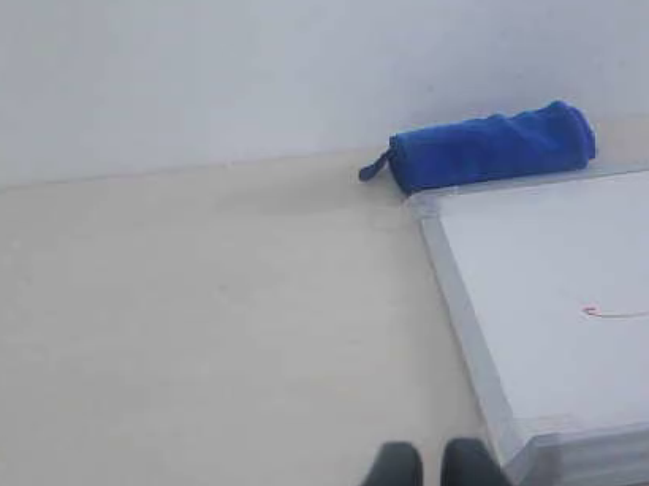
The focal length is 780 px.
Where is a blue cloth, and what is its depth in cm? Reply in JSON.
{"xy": [548, 140], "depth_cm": 58.1}
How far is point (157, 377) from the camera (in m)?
0.434
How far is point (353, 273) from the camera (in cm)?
50.8
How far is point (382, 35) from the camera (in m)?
0.616
